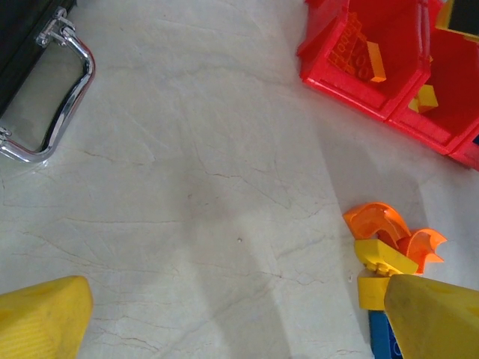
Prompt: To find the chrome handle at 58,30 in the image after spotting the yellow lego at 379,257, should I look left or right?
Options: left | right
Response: left

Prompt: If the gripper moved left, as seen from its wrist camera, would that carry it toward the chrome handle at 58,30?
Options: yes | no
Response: yes

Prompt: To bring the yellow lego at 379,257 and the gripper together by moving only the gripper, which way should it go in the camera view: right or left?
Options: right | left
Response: right

